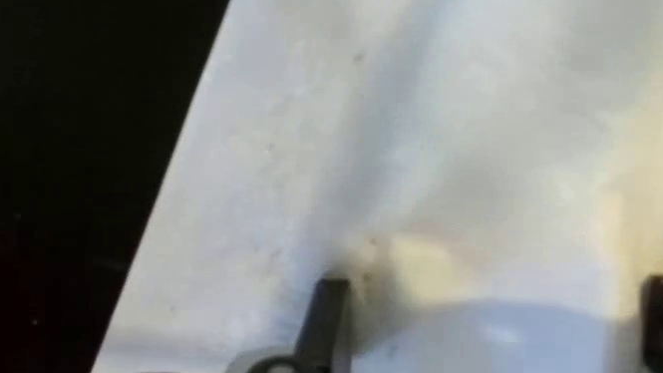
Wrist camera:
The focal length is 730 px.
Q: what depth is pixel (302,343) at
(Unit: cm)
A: 13.0 centimetres.
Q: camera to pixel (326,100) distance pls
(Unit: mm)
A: 142 millimetres.
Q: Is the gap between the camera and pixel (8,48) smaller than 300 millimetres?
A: Yes.
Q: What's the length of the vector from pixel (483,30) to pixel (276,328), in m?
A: 0.076 metres.
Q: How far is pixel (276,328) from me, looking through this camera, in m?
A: 0.159 metres.
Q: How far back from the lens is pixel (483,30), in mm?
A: 140 millimetres.
